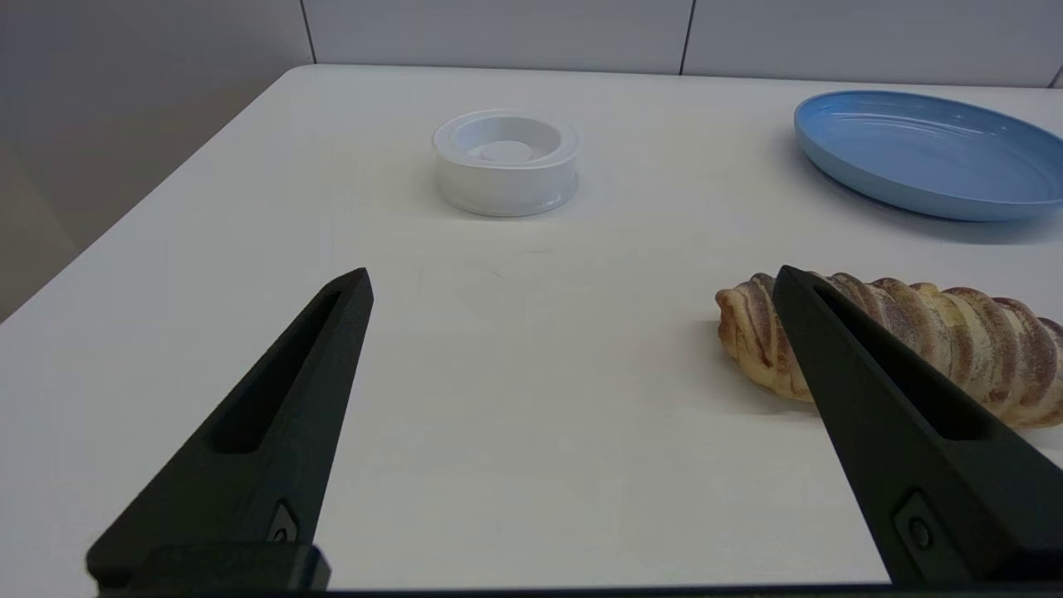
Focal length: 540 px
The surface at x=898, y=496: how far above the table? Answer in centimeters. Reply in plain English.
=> Its height is 12.1 cm.
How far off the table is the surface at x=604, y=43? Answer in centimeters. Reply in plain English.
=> It's 2.9 cm up.
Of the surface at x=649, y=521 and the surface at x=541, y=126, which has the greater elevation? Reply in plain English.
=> The surface at x=541, y=126 is higher.
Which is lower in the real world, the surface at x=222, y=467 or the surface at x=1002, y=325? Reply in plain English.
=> It's the surface at x=1002, y=325.
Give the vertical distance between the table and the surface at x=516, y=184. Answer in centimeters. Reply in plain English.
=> Its height is 2.3 cm.
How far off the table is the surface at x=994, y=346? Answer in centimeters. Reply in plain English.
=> It's 4.0 cm up.
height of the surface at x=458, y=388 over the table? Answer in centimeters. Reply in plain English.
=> It's 0.0 cm up.
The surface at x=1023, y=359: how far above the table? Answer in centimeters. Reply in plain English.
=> It's 3.7 cm up.
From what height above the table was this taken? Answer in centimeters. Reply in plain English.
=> The camera is at 19.5 cm.
